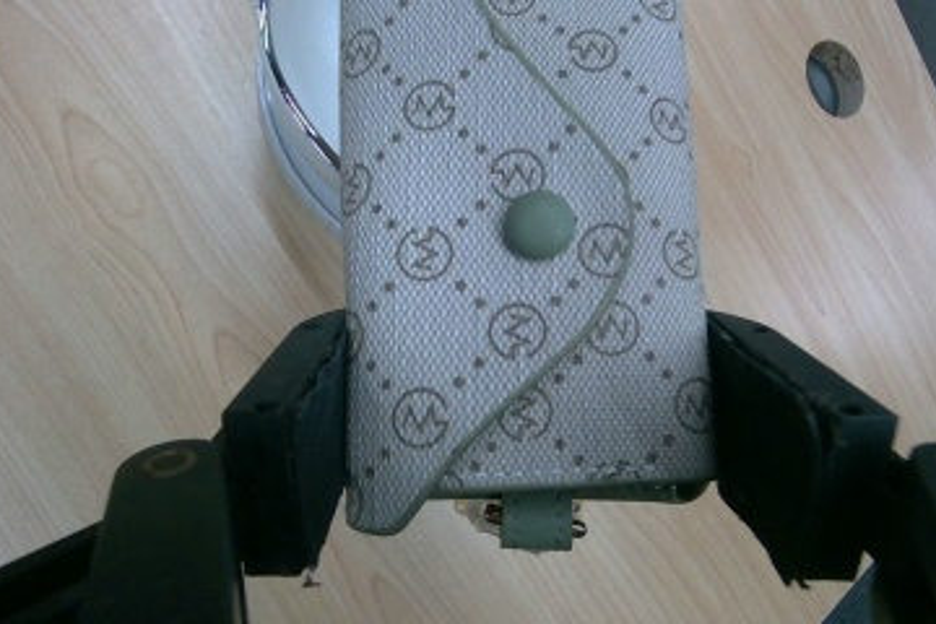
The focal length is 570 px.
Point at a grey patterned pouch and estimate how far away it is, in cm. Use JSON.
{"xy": [518, 245], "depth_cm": 8.4}
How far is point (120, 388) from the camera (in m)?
0.21
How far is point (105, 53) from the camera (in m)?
0.21
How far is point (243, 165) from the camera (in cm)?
22.7
